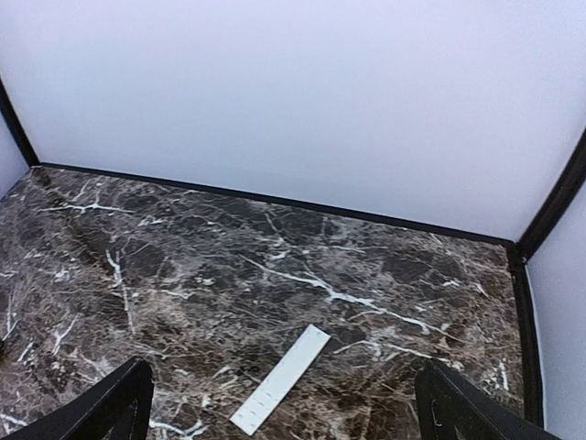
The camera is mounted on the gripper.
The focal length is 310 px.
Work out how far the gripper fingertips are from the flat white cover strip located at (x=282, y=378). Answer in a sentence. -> The flat white cover strip located at (x=282, y=378) lies roughly 262 millimetres from the fingertips.
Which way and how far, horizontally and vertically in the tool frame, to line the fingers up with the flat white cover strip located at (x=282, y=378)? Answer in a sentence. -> In the end effector's frame, pointing the fingers straight at the flat white cover strip located at (x=282, y=378) calls for a shift of 3 millimetres left and 212 millimetres down.
